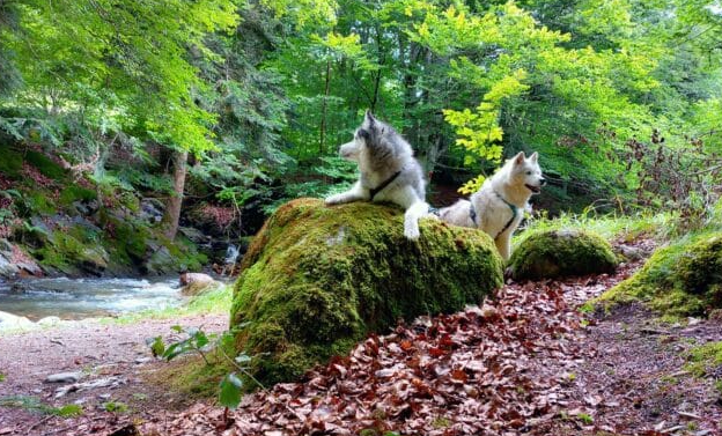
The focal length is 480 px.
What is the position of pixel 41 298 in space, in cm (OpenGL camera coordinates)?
(-755, -191, -1133)

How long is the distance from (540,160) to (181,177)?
13.6 meters

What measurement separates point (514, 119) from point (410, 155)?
1432 cm

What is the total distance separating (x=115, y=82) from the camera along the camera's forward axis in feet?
26.0

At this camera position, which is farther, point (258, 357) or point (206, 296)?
point (206, 296)

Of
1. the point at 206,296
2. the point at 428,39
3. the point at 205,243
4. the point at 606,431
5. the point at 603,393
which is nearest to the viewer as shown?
the point at 606,431

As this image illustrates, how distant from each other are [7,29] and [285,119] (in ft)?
41.2

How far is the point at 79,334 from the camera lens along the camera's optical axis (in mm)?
7065

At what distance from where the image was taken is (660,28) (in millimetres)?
13516

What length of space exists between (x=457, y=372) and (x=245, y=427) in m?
1.49

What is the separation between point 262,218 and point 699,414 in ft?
64.9

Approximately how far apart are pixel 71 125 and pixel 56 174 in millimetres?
5263

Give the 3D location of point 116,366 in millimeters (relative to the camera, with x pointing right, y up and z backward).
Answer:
(-2468, -1495, -4836)

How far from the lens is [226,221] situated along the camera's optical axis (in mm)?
20605

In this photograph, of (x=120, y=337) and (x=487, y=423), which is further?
(x=120, y=337)

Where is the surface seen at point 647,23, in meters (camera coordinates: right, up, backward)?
(11.86, 8.05, -19.50)

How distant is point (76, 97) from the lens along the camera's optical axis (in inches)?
378

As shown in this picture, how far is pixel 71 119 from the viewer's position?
12541mm

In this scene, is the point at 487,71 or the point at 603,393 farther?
the point at 487,71

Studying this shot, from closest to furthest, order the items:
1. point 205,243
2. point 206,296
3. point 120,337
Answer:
point 120,337 → point 206,296 → point 205,243

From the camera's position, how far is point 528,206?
314 inches

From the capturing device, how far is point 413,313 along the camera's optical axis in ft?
15.2

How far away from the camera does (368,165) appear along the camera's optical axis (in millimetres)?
5210
